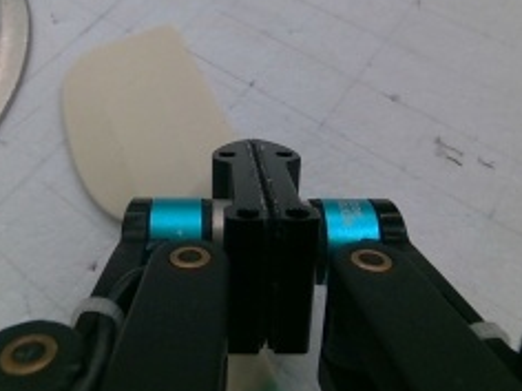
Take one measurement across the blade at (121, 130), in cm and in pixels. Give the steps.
Actual size ≈ 4.3 cm
Edges: (70, 148), (215, 100)
Apparent size = √((215 − 70)² + (148 − 100)²) = 153 px
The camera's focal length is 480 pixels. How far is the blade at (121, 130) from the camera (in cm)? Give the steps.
Distance = focal length × actual size / apparent size = 480 × 4.3 / 153 = 13.5 cm
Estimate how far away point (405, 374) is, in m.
0.05
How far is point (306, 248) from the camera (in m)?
0.07
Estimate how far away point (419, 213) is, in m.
0.12
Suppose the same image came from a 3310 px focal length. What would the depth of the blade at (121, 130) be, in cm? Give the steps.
Distance = focal length × actual size / apparent size = 3310 × 4.3 / 153 = 93.0 cm
